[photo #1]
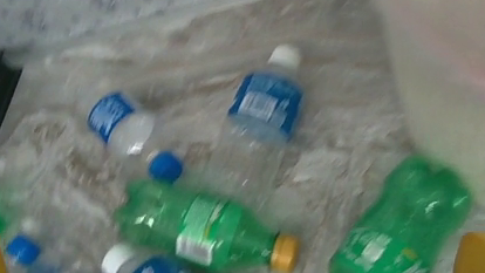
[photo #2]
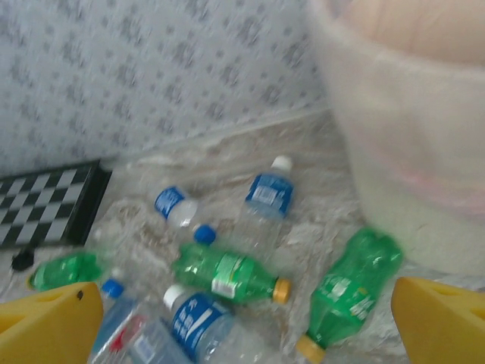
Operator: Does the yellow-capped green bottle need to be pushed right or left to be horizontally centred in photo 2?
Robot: left
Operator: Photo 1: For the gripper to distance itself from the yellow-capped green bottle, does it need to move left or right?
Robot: left
